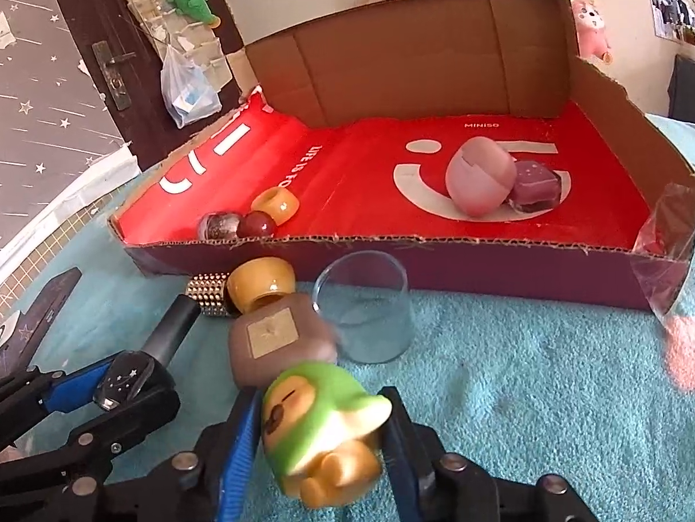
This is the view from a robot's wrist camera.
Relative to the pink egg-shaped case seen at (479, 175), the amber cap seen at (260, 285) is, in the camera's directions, 11.8 centimeters left, 6.2 centimeters down and 0.2 centimeters forward.
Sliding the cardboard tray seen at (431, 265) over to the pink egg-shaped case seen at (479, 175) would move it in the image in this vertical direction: up.
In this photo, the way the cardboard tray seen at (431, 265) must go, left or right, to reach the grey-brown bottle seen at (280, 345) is left.
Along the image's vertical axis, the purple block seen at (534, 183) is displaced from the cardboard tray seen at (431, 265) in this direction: up.
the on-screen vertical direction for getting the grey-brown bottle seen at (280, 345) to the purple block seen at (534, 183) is up
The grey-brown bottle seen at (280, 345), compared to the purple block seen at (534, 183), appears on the left side in the image.
